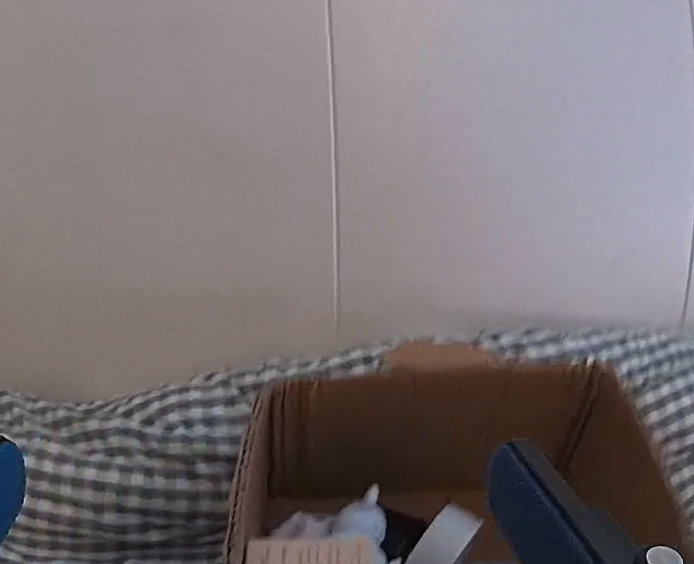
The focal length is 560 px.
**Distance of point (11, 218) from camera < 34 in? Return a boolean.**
true

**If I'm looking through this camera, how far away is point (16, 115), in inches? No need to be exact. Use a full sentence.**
The image puts point (16, 115) at a depth of 18 in.

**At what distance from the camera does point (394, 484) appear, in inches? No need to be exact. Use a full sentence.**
The distance between the lens and point (394, 484) is 18 in.

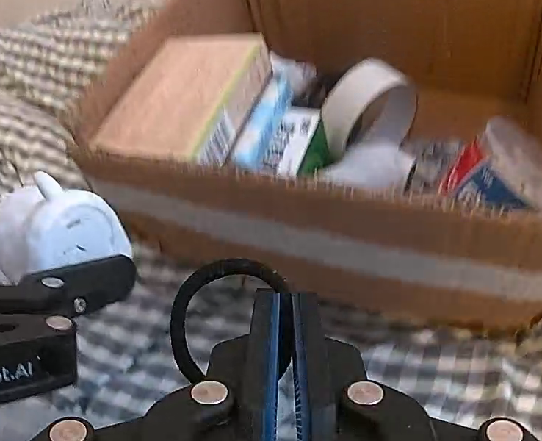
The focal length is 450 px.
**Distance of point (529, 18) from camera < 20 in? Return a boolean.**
true

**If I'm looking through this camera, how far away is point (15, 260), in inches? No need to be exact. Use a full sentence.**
The image puts point (15, 260) at a depth of 6 in.

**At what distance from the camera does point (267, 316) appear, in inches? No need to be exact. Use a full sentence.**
The distance between the lens and point (267, 316) is 4 in.

